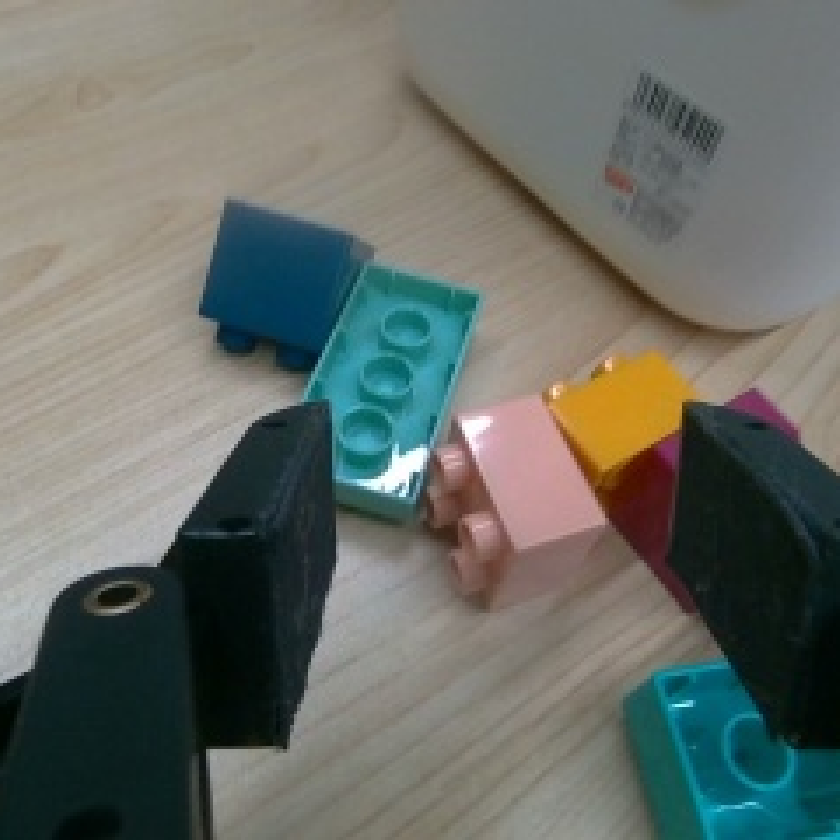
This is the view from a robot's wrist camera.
Query: If this photo were printed and then turned round through a full circle, which side would the teal brick at [740, 771] be on, right or left?
Result: right
Query: If the items were listed from top to bottom as they appear in the image, would the pink brick at [523, 509] come before the teal brick at [740, 771]?
Result: yes
Query: To keep the orange brick at [628, 407] in view, which half of the photo should you cover, the left or right?
Result: left
Query: In a per-half count of items, which half's total, right or left, does the dark blue brick at [274, 278] add to?
Result: left
